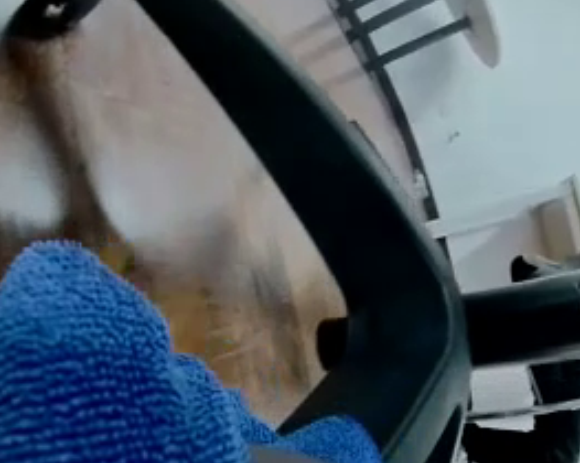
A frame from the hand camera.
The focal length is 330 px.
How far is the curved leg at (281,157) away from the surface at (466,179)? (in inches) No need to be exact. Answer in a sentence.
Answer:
It comes to 103 inches.
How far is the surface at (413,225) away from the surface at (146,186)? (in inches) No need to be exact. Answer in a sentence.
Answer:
It comes to 7 inches.
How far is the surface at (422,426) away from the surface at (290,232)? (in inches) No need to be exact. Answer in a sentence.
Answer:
It comes to 12 inches.
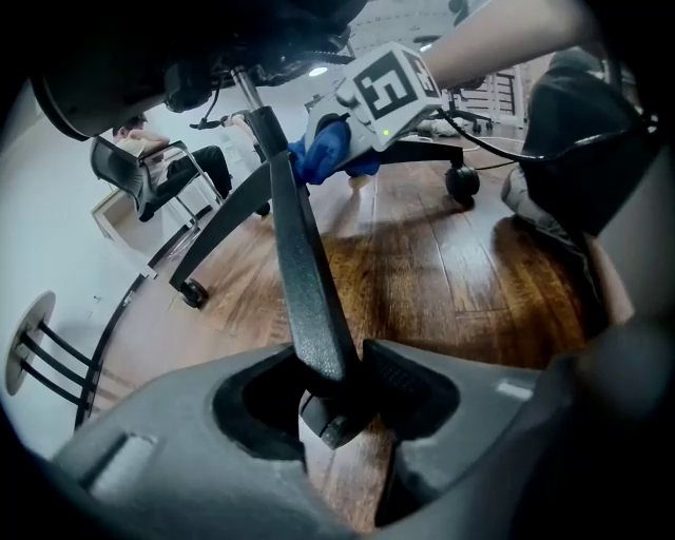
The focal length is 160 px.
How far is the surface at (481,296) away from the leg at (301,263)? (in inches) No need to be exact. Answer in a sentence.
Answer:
It comes to 7 inches.
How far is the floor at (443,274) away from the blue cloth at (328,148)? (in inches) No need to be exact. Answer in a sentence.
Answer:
It comes to 8 inches.
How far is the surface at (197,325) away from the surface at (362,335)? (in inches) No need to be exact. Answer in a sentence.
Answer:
It comes to 13 inches.
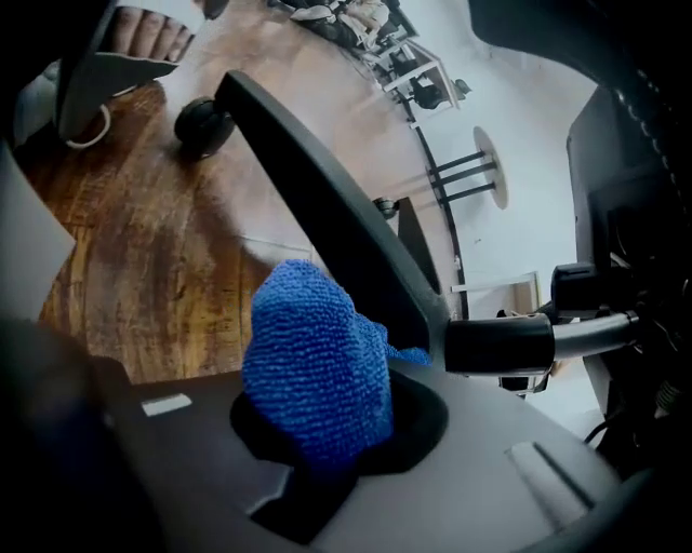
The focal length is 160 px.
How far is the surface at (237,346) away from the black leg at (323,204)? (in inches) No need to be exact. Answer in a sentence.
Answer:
It comes to 7 inches.
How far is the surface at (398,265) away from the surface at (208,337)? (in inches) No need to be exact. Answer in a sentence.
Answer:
It comes to 7 inches.
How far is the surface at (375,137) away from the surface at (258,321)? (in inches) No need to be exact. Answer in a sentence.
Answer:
It comes to 33 inches.
